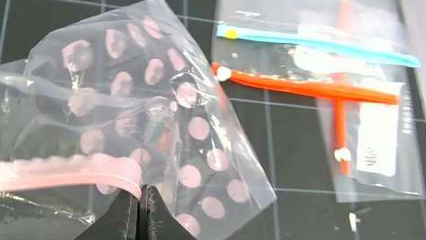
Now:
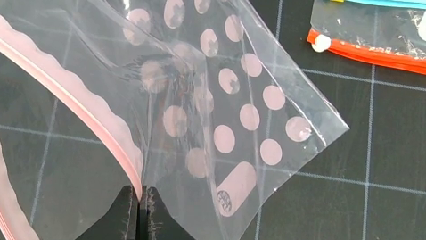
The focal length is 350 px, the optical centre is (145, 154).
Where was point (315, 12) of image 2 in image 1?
[214, 48]
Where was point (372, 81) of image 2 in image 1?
[266, 103]
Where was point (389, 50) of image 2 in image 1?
[275, 77]
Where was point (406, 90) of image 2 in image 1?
[293, 108]
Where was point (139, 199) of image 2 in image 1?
on the gripper
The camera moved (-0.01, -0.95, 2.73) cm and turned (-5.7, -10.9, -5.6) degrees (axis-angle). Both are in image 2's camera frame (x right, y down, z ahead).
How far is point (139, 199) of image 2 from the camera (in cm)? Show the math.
Same point in image 1: it moves with the camera, so can't triangulate
Estimated depth ≈ 12.4 cm
